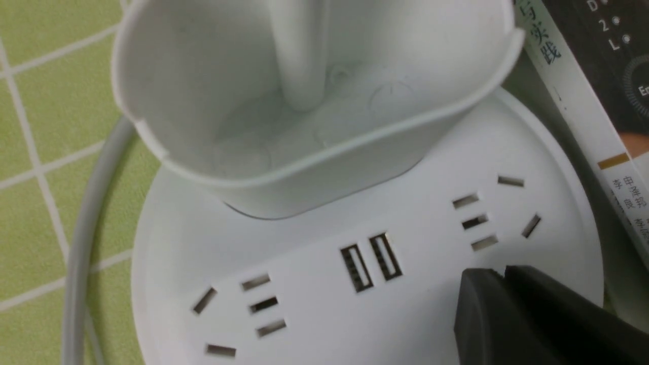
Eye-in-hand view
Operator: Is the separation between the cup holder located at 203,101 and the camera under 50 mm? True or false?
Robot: false
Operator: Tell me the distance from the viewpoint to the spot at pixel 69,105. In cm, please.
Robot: 16.2 cm
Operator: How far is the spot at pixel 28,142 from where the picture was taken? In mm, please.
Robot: 159 mm
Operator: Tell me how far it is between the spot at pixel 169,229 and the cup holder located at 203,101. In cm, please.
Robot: 3.9 cm
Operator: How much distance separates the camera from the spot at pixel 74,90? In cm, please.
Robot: 16.3 cm
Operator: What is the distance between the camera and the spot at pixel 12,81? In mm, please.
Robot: 163 mm
